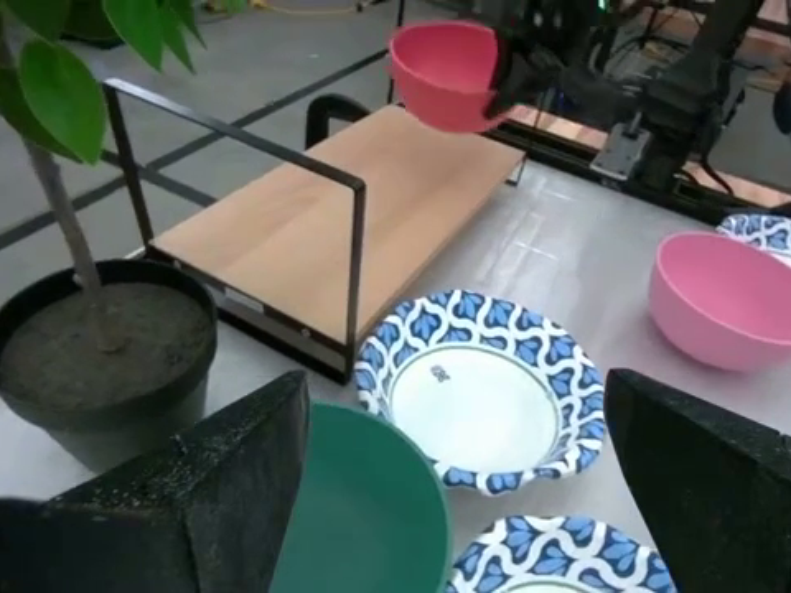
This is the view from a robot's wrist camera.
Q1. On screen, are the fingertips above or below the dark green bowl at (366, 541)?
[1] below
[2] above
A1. [2] above

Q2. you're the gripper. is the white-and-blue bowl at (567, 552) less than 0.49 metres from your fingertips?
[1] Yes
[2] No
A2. [1] Yes

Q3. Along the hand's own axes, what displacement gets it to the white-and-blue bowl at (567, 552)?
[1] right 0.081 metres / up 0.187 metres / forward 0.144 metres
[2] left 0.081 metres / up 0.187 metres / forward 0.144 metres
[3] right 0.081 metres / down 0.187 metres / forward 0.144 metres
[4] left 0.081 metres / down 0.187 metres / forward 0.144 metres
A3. [3] right 0.081 metres / down 0.187 metres / forward 0.144 metres

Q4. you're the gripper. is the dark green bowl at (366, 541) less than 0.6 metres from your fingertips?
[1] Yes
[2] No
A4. [1] Yes

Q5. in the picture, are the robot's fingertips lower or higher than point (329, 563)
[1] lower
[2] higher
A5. [2] higher

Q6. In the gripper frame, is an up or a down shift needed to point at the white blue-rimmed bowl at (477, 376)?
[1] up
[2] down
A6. [2] down

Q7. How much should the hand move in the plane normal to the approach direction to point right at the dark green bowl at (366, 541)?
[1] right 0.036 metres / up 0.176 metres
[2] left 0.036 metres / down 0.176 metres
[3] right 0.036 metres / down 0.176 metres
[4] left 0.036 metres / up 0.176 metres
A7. [2] left 0.036 metres / down 0.176 metres

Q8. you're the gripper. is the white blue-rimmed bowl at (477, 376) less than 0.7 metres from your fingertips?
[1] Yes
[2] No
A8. [1] Yes

